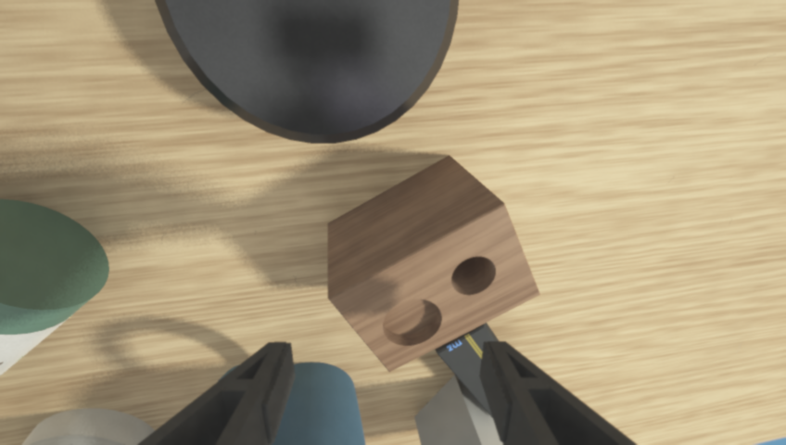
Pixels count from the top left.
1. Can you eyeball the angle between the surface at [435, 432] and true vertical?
0°
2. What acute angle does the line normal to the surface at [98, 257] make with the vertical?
90°
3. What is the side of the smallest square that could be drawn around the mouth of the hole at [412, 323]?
0.022 meters
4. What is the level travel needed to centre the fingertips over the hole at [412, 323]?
0.016 meters
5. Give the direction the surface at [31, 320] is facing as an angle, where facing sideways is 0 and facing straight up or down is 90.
50°
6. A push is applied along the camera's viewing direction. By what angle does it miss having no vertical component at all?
62°
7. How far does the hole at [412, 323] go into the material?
0.006 meters
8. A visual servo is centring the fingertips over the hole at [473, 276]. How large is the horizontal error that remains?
0.035 meters
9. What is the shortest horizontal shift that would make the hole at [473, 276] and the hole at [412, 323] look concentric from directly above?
0.028 meters
